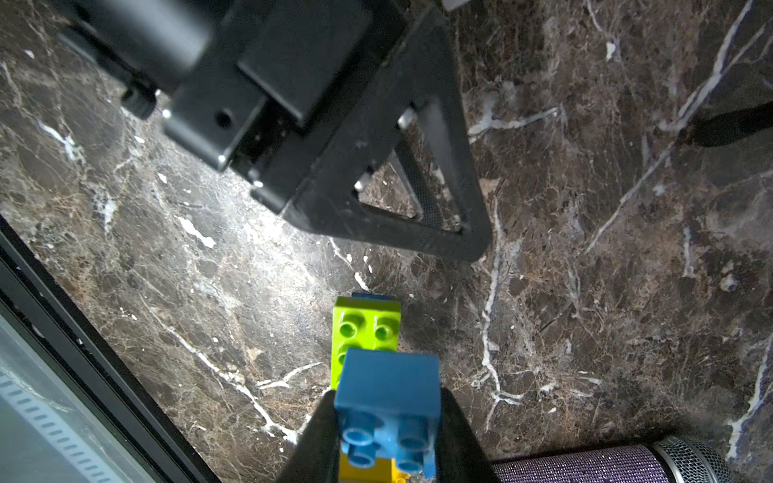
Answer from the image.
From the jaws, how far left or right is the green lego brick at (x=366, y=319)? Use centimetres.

0.8 cm to the left

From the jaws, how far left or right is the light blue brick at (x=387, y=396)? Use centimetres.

0.1 cm to the right

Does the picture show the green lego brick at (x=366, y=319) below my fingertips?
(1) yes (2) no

(2) no

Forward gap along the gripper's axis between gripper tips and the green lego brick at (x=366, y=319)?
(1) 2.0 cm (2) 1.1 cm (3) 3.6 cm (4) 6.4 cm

(3) 3.6 cm

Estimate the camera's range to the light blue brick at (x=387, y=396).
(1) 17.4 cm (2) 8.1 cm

(2) 8.1 cm

